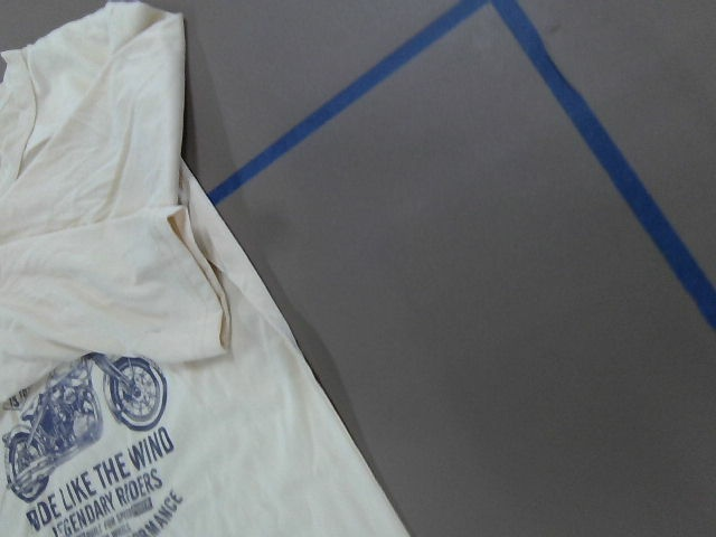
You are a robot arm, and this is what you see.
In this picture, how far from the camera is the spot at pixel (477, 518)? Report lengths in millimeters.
Looks like 255 millimeters.

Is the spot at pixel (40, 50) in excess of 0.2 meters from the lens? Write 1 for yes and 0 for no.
1

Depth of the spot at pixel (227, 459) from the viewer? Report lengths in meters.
Maybe 0.311 meters.

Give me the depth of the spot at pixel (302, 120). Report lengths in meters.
That's 0.300 meters.

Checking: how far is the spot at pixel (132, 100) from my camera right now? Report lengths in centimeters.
Close to 33.4 centimeters.

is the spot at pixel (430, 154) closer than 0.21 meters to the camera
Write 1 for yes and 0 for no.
0

